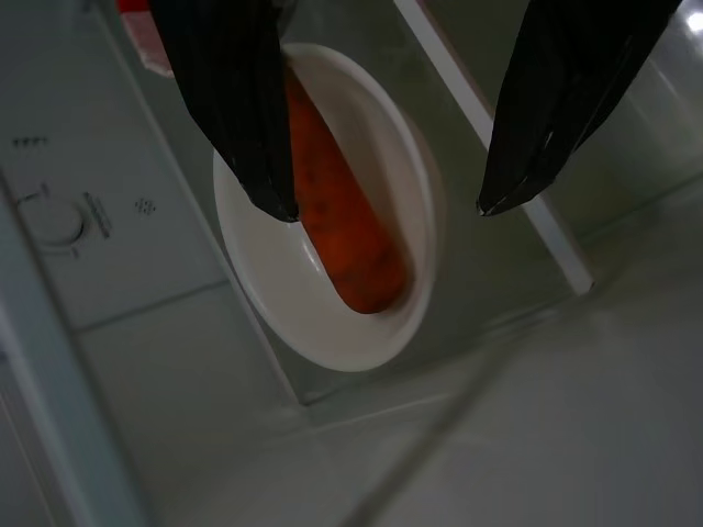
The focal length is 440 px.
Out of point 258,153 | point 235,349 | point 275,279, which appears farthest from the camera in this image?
point 235,349

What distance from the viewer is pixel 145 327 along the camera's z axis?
1.107ft

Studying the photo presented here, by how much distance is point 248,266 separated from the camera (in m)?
0.26

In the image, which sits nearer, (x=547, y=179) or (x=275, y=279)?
(x=547, y=179)

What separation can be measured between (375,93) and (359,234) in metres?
0.06

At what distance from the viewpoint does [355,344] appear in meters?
0.22

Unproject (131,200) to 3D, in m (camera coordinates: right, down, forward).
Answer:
(-0.185, -0.059, 0.360)

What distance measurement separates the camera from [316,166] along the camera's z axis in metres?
0.19

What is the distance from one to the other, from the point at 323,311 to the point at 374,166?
3.56 inches

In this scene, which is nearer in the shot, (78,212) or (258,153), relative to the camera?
(258,153)

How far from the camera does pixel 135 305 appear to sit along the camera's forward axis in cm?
34.0

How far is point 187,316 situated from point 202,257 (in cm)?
5.3

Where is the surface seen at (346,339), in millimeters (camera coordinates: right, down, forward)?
(-3, 36, 228)

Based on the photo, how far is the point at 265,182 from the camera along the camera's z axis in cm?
8.9

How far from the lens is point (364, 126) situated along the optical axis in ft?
0.64

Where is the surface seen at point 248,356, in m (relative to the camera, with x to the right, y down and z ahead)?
(-0.088, 0.072, 0.367)

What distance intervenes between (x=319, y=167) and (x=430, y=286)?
0.07 meters

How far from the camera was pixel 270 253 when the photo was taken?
262 mm

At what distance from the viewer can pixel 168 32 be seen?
2.49 inches

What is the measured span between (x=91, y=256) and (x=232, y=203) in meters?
0.16

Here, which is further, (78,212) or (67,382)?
(78,212)

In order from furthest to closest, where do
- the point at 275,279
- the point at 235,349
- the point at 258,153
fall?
the point at 235,349
the point at 275,279
the point at 258,153

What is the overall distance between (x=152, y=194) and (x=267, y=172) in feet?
1.07
